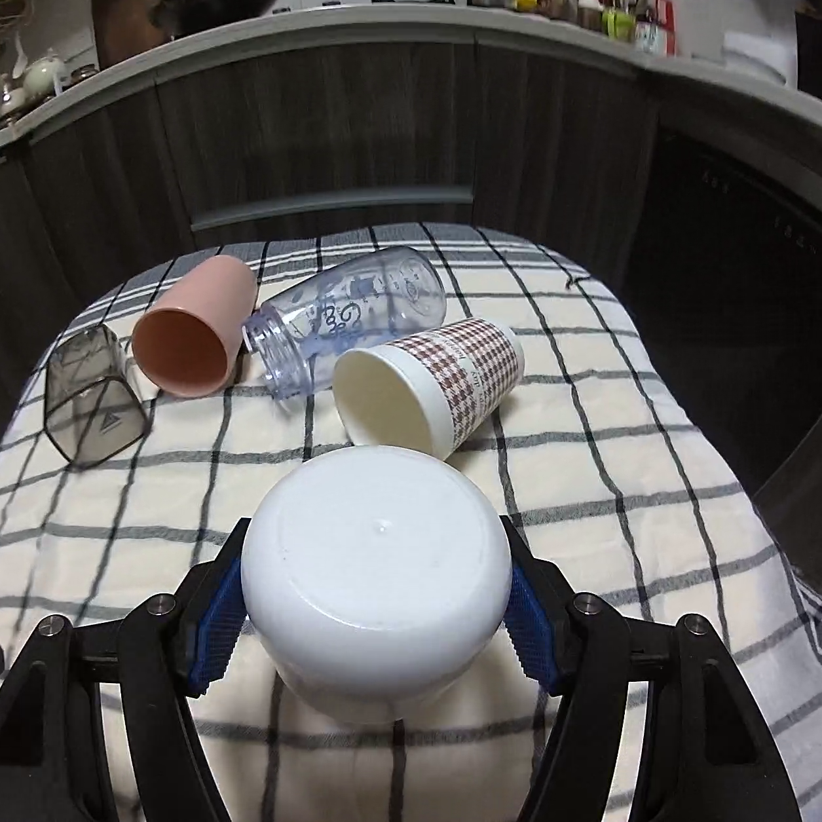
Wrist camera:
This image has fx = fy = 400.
- In standard image coordinates, where y grows downward, which of the white cup at (375, 566) or the paper cup at (419, 392) has the larger y value?
(A) the paper cup (B) the white cup
- (B)
- If y grows downward from the top of the photo, does the white cup at (375, 566) have a bigger y than the paper cup at (419, 392)?
(A) no (B) yes
- (B)
